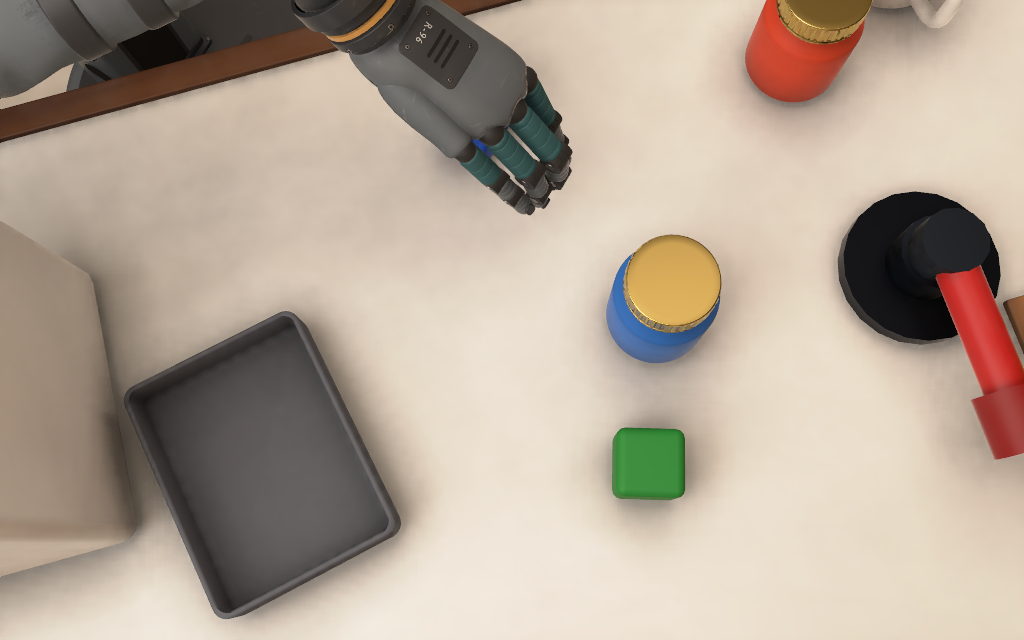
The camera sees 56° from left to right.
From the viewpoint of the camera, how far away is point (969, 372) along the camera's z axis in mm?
683

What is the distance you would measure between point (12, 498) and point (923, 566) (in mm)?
564

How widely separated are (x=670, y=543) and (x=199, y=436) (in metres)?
0.336

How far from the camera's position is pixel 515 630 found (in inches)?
25.65

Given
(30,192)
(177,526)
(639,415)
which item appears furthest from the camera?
(30,192)

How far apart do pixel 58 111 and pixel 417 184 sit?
11.07 inches

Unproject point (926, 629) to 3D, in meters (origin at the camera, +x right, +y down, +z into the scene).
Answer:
(0.276, 0.206, 0.646)

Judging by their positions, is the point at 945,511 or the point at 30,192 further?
the point at 30,192

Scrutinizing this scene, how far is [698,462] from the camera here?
67.4 cm

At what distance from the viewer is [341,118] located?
2.422ft

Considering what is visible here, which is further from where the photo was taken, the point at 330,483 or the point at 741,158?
the point at 741,158

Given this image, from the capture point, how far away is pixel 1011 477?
26.24 inches

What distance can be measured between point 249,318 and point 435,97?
23.8 cm

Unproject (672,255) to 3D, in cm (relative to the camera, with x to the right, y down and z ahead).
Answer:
(10.0, -4.0, 60.4)

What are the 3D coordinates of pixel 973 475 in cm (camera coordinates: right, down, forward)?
(31.7, 10.7, 66.7)

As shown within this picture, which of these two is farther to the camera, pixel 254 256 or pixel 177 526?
pixel 254 256

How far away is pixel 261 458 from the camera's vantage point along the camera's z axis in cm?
67.8

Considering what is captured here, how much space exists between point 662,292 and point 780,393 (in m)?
0.145

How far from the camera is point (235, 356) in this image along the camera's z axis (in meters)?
0.692

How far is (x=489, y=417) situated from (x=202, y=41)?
1.013m

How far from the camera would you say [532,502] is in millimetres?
670

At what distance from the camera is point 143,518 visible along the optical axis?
0.674m

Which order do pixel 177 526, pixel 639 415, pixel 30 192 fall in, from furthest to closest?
1. pixel 30 192
2. pixel 639 415
3. pixel 177 526
